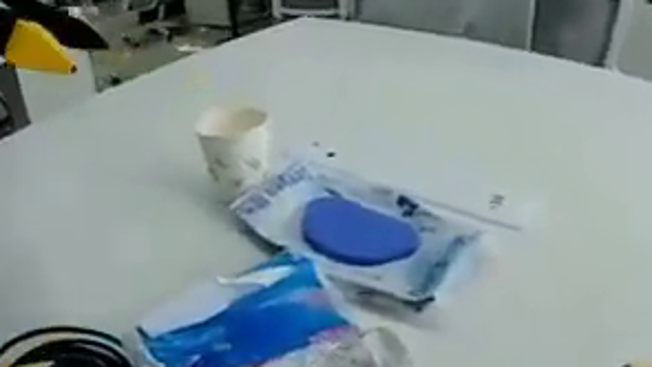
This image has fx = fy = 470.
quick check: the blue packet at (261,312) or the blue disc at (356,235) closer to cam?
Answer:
The blue packet, I think.
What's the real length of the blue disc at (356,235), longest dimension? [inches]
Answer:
4.1 inches or so.
